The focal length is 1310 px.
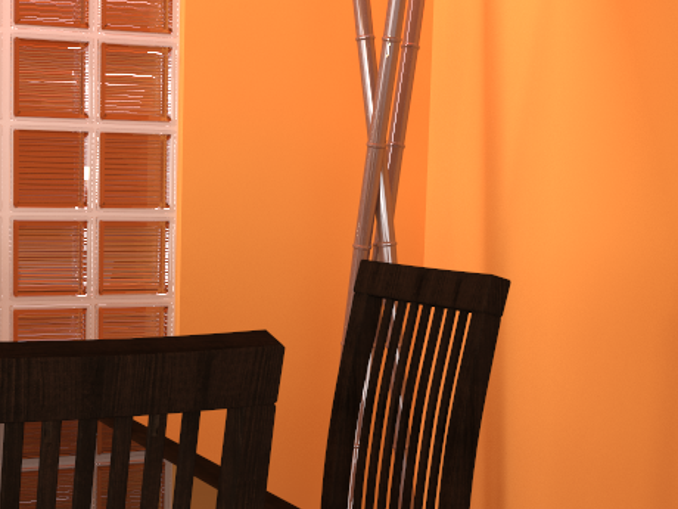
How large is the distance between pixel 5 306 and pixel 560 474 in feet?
3.69

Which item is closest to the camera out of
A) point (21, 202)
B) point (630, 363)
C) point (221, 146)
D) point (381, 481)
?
point (381, 481)

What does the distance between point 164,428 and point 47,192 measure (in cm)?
172

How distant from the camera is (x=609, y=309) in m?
2.41

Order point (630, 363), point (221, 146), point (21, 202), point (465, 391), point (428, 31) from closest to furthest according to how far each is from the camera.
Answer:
1. point (465, 391)
2. point (630, 363)
3. point (21, 202)
4. point (221, 146)
5. point (428, 31)

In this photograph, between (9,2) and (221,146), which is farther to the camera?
(221,146)

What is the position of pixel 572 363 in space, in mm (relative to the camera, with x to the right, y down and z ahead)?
(436, 206, 2505)

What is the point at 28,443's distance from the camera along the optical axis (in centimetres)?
159

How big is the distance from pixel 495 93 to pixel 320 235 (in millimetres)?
469

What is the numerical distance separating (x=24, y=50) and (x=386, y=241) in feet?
2.61

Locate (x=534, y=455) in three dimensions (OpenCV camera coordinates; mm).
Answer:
(382, 395, 2605)

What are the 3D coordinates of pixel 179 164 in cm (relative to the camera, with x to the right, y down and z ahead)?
(-33, -18, 268)

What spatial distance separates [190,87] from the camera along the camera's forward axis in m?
2.67

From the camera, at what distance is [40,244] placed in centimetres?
256

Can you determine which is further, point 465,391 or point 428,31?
point 428,31

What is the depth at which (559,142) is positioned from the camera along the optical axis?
2.54 meters

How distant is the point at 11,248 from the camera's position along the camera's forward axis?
252cm

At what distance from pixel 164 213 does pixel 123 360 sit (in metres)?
1.83

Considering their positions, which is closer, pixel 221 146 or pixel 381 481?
pixel 381 481

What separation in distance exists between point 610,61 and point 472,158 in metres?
0.45

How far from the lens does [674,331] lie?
2.27 metres

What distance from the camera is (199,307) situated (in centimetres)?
271

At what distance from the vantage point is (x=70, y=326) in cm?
259
